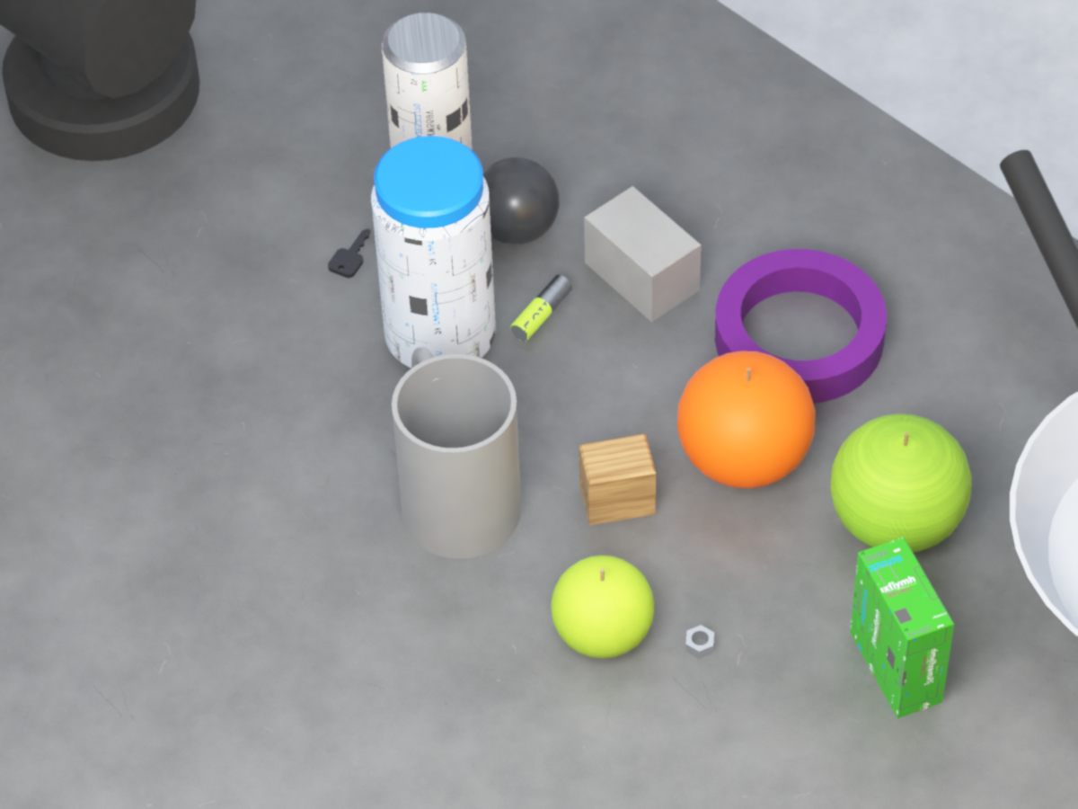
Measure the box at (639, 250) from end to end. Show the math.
True size ≈ 8.2 cm
Edges: (594, 210), (690, 296)
Size in pixels = √((690 − 594)² + (296 − 210)²) = 129 px
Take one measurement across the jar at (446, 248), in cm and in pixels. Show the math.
True size ≈ 7.0 cm
Edges: (376, 255), (491, 244)
Size in pixels = √((491 − 376)² + (255 − 244)²) = 116 px
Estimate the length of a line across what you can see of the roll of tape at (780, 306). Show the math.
True size ≈ 11.0 cm
Edges: (727, 280), (881, 357)
Size in pixels = √((881 − 727)² + (357 − 280)²) = 172 px
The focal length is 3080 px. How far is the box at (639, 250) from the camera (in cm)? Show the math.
Distance from the camera = focal length × true size / size in pixels = 3080 × 8.2 / 129 = 195.8 cm
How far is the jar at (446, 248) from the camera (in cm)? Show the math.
Distance from the camera = focal length × true size / size in pixels = 3080 × 7.0 / 116 = 185.9 cm
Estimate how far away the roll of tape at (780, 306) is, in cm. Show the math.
Distance from the camera = focal length × true size / size in pixels = 3080 × 11.0 / 172 = 197.0 cm
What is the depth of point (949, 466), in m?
1.807
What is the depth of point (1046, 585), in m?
1.808
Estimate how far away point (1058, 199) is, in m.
2.830
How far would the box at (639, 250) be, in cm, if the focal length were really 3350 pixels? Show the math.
Distance from the camera = focal length × true size / size in pixels = 3350 × 8.2 / 129 = 212.9 cm
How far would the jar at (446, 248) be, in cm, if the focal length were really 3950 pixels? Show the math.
Distance from the camera = focal length × true size / size in pixels = 3950 × 7.0 / 116 = 238.4 cm
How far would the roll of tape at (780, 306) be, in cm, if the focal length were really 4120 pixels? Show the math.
Distance from the camera = focal length × true size / size in pixels = 4120 × 11.0 / 172 = 263.5 cm
